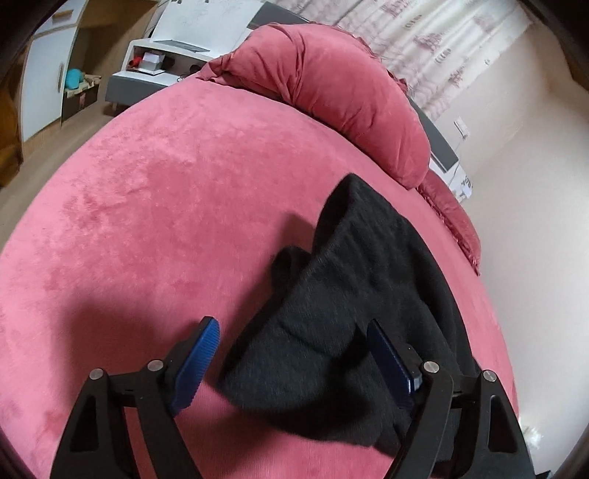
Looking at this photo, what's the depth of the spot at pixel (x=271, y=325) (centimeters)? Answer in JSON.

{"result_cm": 11.4}

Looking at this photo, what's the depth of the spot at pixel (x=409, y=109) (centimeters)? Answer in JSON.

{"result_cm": 63.3}

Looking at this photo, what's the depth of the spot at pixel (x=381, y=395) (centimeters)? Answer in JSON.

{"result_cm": 10.7}

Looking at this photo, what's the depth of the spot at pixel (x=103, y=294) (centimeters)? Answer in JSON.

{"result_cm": 10.0}

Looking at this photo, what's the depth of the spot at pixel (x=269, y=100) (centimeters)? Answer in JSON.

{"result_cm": 49.2}

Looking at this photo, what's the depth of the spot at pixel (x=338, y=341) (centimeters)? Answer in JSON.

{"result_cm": 11.9}

